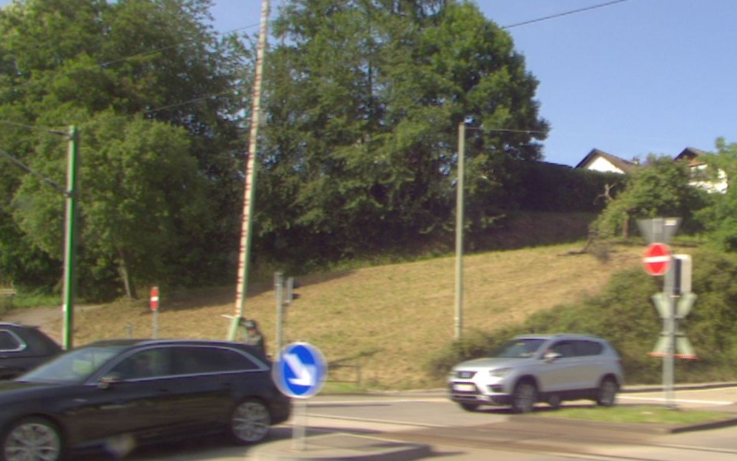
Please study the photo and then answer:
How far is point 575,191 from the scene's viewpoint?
53.8 meters

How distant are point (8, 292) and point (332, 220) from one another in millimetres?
16430

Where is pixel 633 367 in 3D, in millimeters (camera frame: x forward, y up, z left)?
(28828, -4839, -9774)

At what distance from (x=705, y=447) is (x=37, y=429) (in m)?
8.20

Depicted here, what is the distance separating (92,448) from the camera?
9824 mm

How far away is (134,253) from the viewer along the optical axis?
43104 millimetres

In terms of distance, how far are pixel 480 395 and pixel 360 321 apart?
58.7ft

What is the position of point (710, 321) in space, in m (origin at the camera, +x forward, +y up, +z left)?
(32.77, -3.62, -14.54)

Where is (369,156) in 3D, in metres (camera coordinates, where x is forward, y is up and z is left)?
(45.62, 3.82, -0.21)

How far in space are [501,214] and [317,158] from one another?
11.4 m

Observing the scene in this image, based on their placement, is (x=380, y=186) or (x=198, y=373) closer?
(x=198, y=373)

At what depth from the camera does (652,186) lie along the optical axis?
4096cm

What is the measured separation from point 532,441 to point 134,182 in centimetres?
3154

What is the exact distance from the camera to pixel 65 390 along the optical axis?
9579 millimetres

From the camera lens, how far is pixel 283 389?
31.8 ft

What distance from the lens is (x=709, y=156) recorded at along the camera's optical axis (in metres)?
44.6

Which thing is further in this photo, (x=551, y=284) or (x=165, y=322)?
(x=165, y=322)

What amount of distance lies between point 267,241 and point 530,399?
118 ft

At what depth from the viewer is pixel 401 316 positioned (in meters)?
33.0

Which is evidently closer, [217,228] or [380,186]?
[217,228]

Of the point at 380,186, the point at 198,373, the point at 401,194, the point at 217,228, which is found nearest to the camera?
the point at 198,373

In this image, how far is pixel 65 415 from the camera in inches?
376

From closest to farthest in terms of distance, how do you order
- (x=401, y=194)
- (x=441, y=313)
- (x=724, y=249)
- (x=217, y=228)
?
(x=441, y=313) → (x=724, y=249) → (x=401, y=194) → (x=217, y=228)
